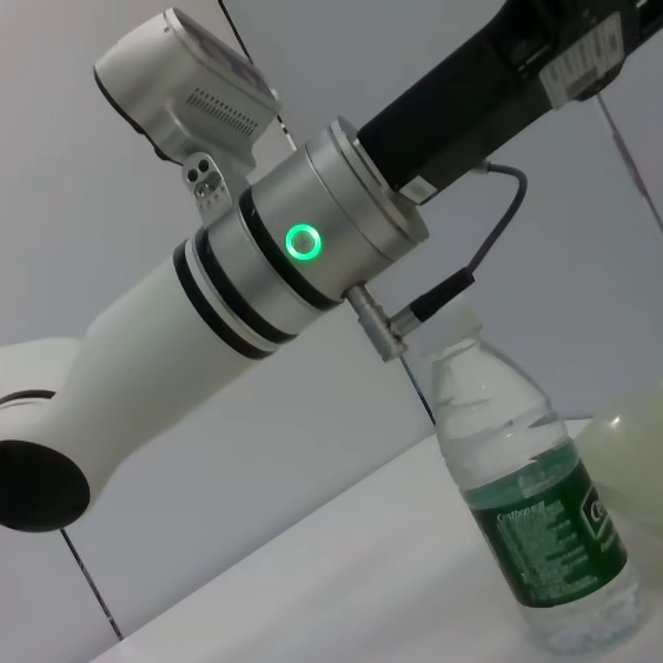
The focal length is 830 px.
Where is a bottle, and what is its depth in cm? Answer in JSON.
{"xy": [510, 455], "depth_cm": 38.8}
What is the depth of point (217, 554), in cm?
84.1
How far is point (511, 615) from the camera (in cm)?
46.7
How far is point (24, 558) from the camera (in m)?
0.774
